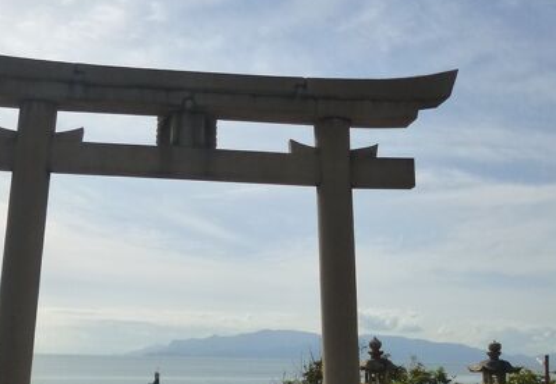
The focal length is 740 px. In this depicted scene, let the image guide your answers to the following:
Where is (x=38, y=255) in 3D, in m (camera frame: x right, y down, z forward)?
(-3.17, 0.84, 9.74)

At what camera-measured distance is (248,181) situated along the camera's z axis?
1048 cm

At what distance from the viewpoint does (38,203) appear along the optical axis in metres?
9.85

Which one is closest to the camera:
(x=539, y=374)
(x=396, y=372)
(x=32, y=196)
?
(x=32, y=196)

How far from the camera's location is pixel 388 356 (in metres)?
13.9

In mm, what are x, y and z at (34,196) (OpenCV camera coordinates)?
(-3249, 65, 9835)

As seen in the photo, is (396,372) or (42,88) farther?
(396,372)

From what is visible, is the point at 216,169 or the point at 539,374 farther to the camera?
the point at 539,374

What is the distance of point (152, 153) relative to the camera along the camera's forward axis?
10267 millimetres

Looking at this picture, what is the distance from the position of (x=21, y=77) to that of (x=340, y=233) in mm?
4860

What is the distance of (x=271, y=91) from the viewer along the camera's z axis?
10.6 m

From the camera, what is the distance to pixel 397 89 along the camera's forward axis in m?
10.9

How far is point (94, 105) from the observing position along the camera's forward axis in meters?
10.5

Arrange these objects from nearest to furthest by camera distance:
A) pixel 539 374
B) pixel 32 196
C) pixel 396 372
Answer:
1. pixel 32 196
2. pixel 396 372
3. pixel 539 374

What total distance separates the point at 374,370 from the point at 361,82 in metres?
5.27

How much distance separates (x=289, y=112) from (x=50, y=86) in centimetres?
333

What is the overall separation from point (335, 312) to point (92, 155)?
3938mm

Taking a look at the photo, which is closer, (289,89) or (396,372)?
(289,89)

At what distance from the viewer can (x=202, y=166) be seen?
10317mm

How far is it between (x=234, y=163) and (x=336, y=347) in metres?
2.90

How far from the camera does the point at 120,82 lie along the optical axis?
1036 centimetres

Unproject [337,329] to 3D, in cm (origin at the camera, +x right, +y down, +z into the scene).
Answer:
(81, 185, 994)

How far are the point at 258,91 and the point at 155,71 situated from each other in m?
1.47
